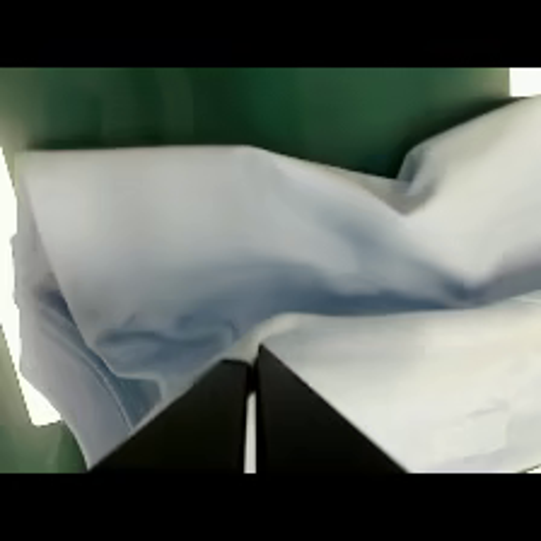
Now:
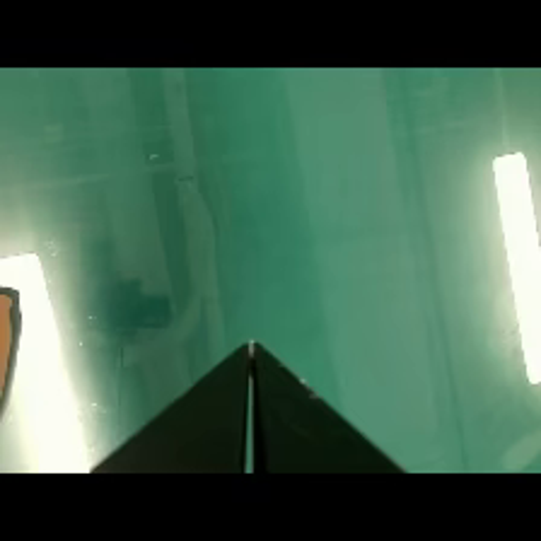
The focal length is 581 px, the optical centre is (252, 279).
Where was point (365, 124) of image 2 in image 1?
out of view
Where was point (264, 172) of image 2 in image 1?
out of view
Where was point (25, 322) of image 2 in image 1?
out of view
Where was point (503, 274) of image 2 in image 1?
out of view
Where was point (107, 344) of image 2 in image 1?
out of view
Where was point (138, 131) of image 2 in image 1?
out of view
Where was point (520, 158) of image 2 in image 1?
out of view
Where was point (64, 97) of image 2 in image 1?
out of view
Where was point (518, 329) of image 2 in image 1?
out of view
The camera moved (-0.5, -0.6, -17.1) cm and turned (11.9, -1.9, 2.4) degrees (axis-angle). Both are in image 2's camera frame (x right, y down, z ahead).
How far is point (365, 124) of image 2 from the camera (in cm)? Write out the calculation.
In image 1: out of view, so can't triangulate
Estimated depth ≈ 43.7 cm
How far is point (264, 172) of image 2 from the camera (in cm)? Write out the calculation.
In image 1: out of view, so can't triangulate
Estimated depth ≈ 42.2 cm
